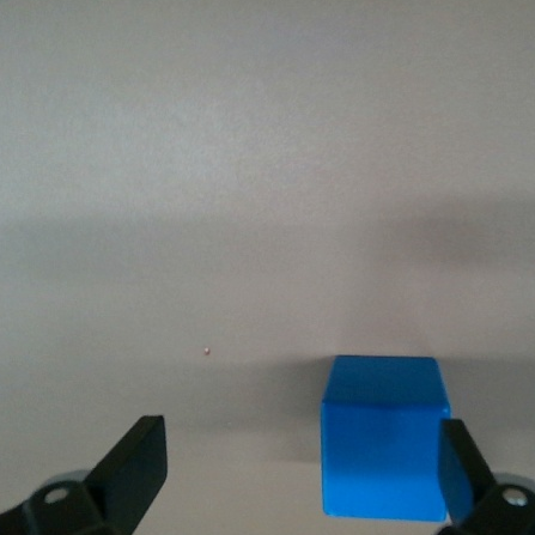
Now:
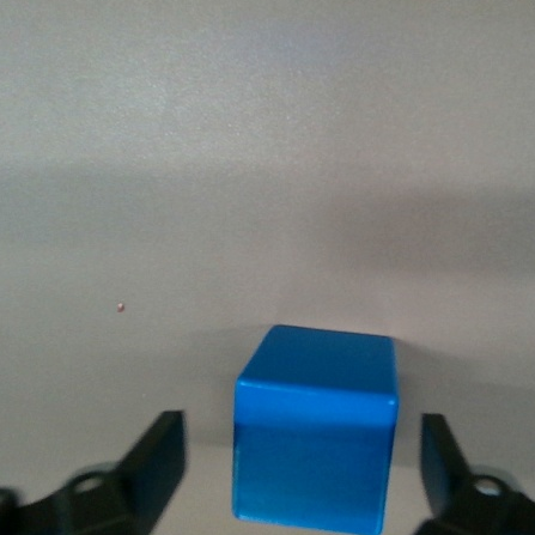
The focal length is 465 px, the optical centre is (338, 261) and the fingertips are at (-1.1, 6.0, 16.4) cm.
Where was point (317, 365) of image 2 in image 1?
[380, 386]
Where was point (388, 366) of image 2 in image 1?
[437, 382]
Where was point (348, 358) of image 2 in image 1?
[404, 378]
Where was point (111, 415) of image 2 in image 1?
[206, 444]
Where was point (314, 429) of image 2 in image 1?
[384, 439]
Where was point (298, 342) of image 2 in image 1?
[360, 369]
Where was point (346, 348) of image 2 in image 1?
[400, 370]
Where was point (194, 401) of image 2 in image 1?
[279, 427]
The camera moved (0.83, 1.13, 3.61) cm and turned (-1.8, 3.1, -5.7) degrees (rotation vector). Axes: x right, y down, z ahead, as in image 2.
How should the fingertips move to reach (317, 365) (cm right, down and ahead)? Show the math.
In image 1: (380, 386)
Lens distortion: small
Without the rotation = (380, 386) rotated by (1.8, -3.1, 5.7) degrees = (343, 372)
Disparity in x = 343 - 317 = 26 px
Pixels from centre = 343 - 338 = 5 px
Depth = (focal length * move right - pixels from centre * move ahead) / disparity = (465 * 0.83 - 5 * 3.61) / 26 = (385.95 - 18.05) / 26 = 367.9 / 26 = 14.1 cm
Right of the camera = (x - centre x) * depth / focal length = (317 - 338) * 14.1 / 465 = -0.6 cm
Down from the camera = (y - centre y) * depth / focal length = (365 - 261) * 14.1 / 465 = 3.2 cm
Offset = (right, down, depth) - fingertips = (-0.6, 3.2, 14.1) - (-1.1, 6.0, 16.4) = (0.5, -2.8, -2.3) cm
Between the fingers? no
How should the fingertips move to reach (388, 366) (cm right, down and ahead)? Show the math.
In image 1: (437, 382)
Lens distortion: small, but the parallax is too slight for a reliable depth
Depth ~ 15.1 cm
Right of the camera = (x - centre x) * depth / focal length = (388 - 338) * 15.1 / 465 = 1.6 cm
Down from the camera = (y - centre y) * depth / focal length = (366 - 261) * 15.1 / 465 = 3.4 cm
Offset = (right, down, depth) - fingertips = (1.6, 3.4, 15.1) - (-1.1, 6.0, 16.4) = (2.7, -2.6, -1.3) cm
Between the fingers? no
